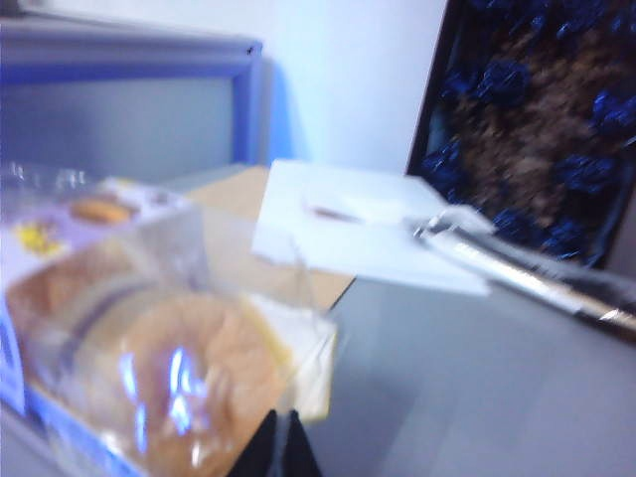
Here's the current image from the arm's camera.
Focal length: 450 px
The point at (x=499, y=178) to the point at (x=183, y=119), how far, in centimetres?
Answer:
38.2
What's the camera depth reading for the point at (x=183, y=119), in centimetres?
Answer:
57.0
Determine the distance from the point at (x=183, y=58) to the point at (x=327, y=70). I need it in centimetres.
Answer:
21.3
